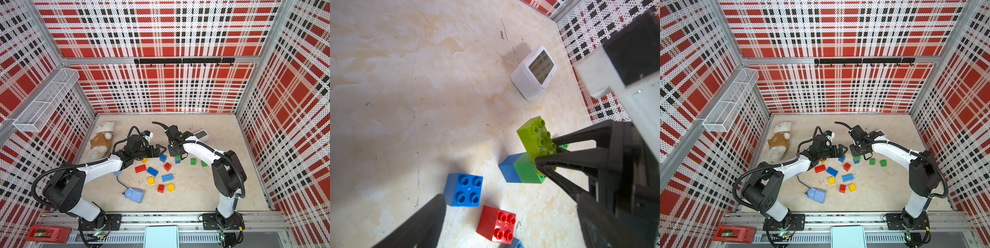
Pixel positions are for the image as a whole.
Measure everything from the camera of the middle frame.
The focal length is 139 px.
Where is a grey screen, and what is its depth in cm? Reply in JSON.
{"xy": [533, 73], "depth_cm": 29.7}
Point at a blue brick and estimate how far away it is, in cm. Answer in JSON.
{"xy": [507, 169], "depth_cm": 22.4}
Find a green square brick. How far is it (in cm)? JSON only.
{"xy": [526, 172], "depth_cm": 19.6}
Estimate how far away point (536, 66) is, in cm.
31.0
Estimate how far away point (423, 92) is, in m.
0.19
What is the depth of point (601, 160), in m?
0.11
